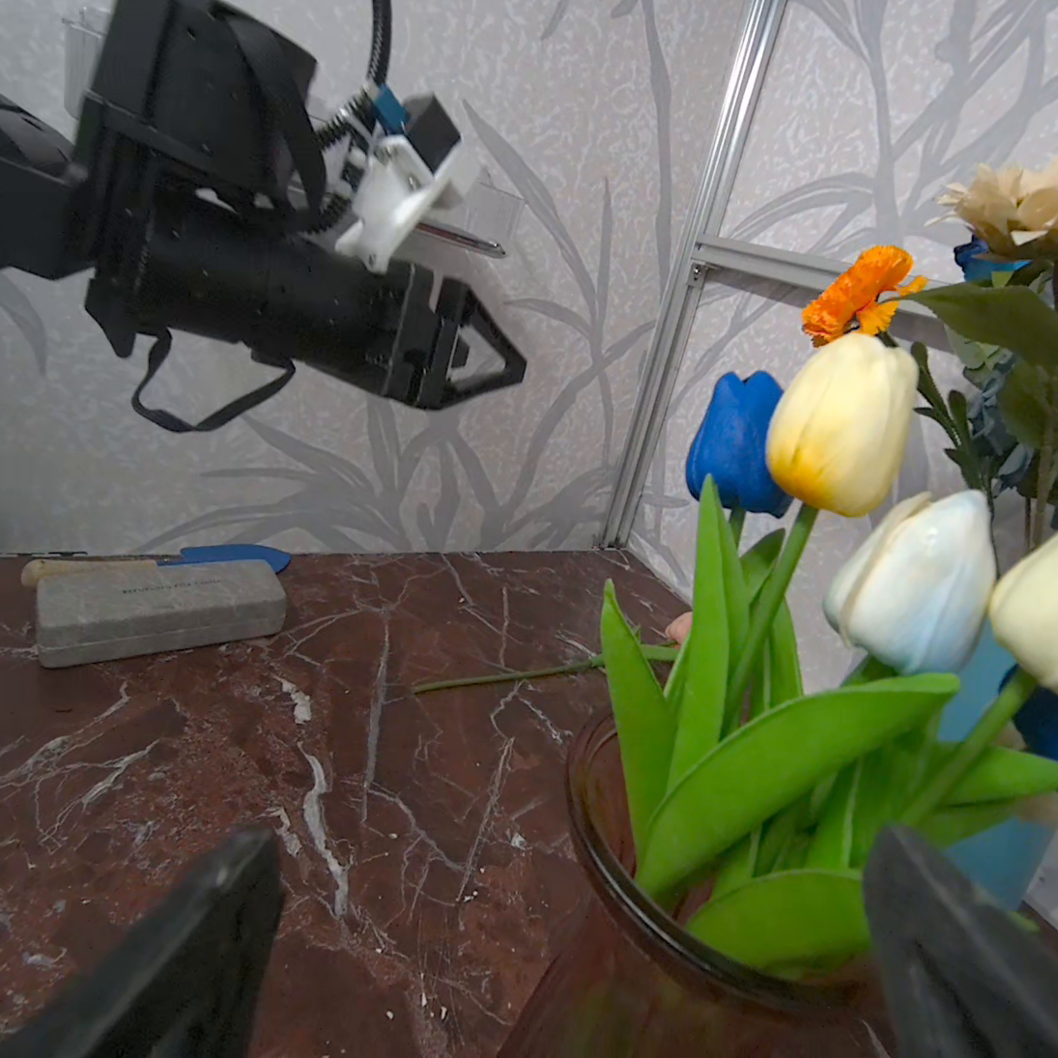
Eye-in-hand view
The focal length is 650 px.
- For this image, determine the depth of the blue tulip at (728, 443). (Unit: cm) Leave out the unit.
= 19.0
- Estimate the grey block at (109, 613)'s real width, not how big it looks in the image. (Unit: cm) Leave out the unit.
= 6.4
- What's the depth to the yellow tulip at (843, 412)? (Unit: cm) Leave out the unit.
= 16.6
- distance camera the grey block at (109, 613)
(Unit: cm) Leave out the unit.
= 46.8
